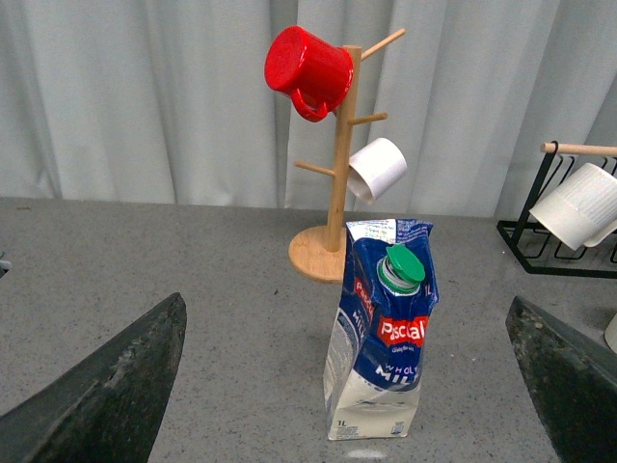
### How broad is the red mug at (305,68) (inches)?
3.6

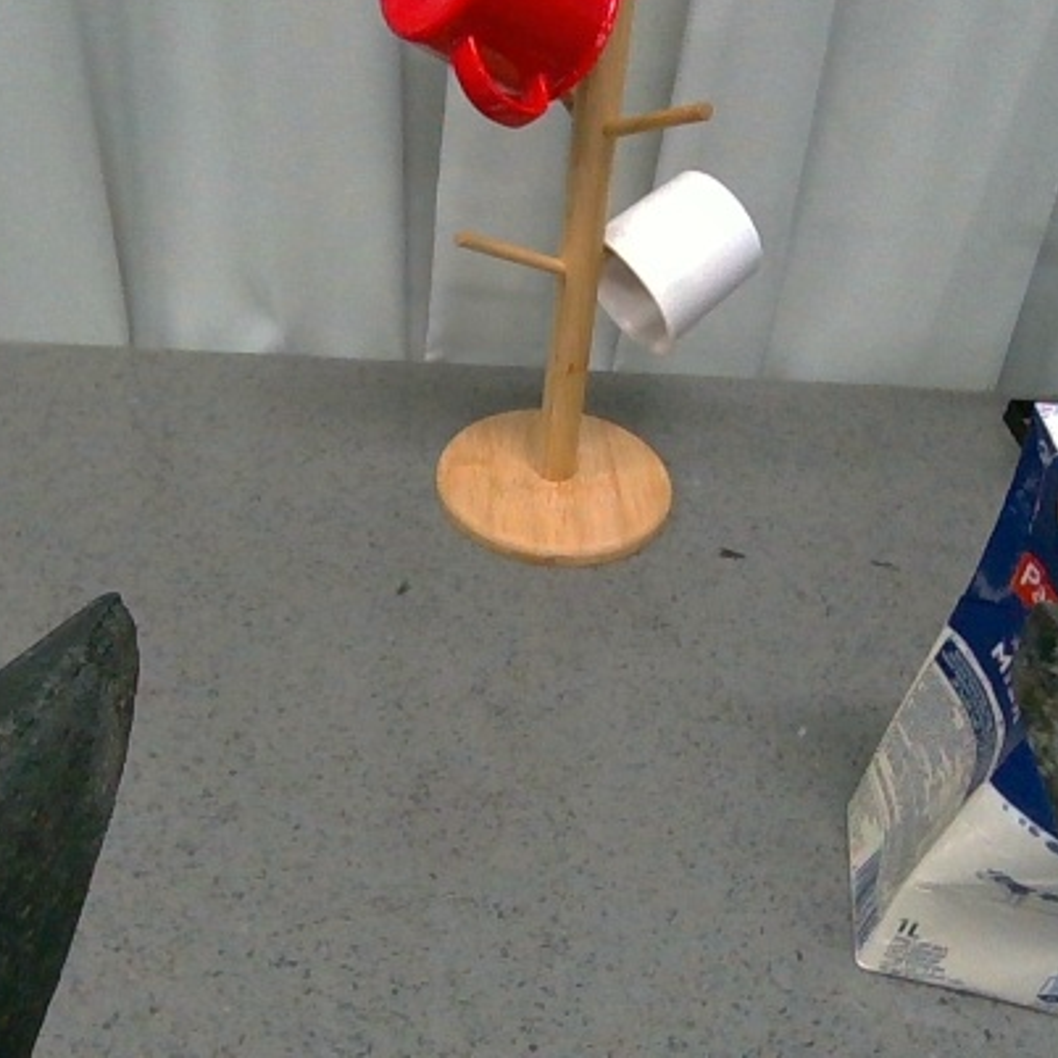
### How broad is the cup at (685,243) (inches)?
2.5

